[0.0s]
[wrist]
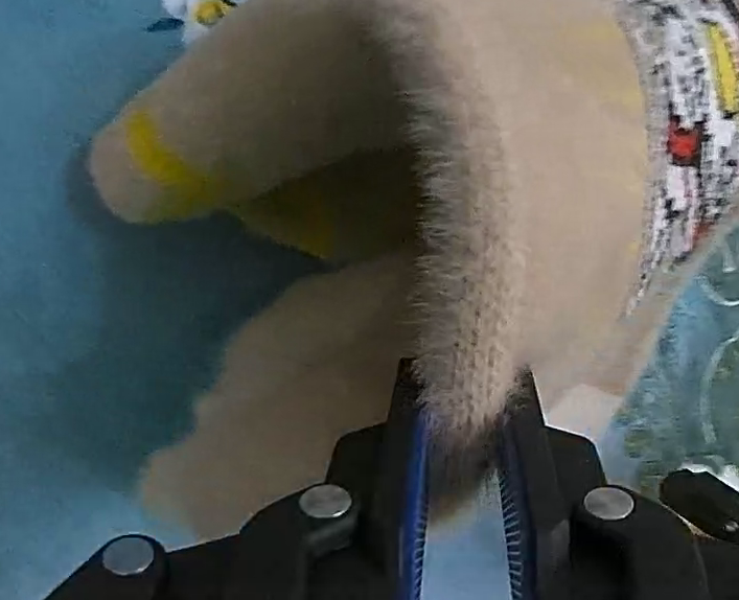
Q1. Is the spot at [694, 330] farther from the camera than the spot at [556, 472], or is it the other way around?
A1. spot at [694, 330]

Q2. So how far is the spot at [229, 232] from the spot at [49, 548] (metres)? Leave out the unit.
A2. 0.176

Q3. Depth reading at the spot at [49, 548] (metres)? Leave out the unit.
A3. 0.262

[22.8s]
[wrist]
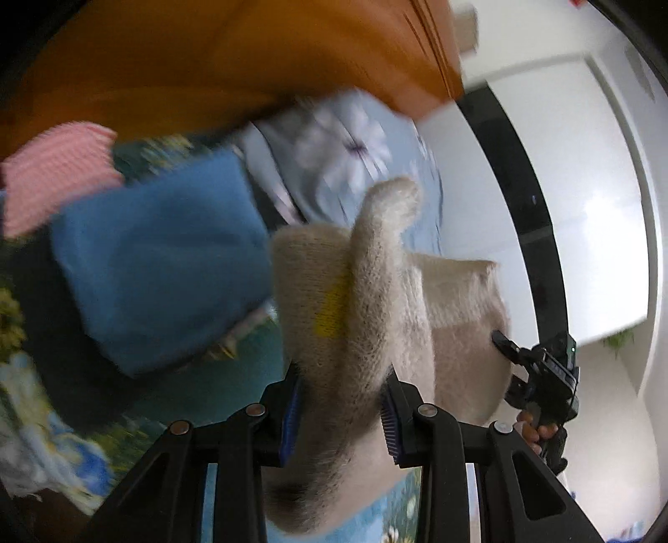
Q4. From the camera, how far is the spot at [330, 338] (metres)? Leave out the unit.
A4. 0.103

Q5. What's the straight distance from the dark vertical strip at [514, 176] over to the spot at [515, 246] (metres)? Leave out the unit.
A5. 0.430

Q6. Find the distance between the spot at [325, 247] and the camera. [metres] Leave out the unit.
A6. 0.110

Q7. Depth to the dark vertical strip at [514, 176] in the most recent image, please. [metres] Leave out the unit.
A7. 1.067

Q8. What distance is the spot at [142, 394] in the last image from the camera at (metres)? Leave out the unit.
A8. 0.249

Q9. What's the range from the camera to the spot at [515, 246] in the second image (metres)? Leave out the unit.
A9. 1.269

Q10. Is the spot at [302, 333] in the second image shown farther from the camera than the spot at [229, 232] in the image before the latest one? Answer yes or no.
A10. no

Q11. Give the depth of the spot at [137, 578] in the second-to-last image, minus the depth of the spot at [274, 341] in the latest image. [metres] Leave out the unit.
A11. -0.390

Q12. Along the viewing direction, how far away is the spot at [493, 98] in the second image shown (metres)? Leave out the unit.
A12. 0.874

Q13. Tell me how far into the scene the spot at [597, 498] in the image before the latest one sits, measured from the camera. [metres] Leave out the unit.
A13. 0.081

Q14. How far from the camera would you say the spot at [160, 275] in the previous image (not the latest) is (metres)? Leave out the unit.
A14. 0.276

